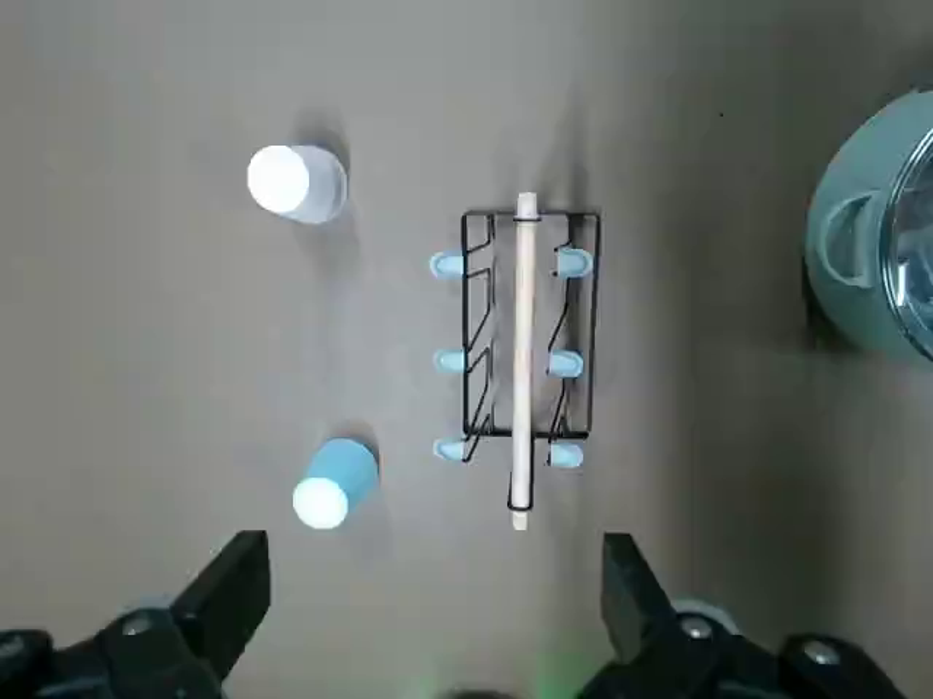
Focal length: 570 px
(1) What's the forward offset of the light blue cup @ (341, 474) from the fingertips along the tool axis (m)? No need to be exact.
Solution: 0.39 m
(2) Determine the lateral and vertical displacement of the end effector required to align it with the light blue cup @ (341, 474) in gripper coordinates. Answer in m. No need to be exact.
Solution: left by 0.12 m / down by 0.12 m
